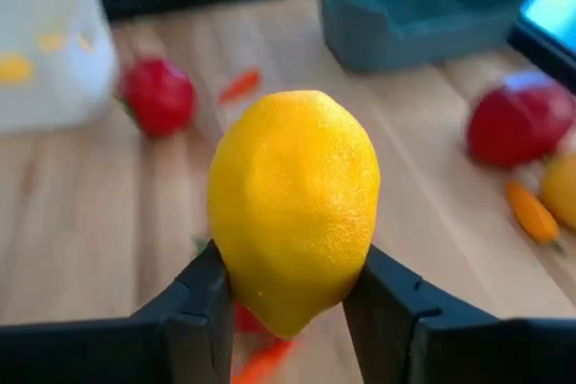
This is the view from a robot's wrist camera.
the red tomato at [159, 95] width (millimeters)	53
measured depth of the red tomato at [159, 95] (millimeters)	281
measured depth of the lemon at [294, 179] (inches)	3.0
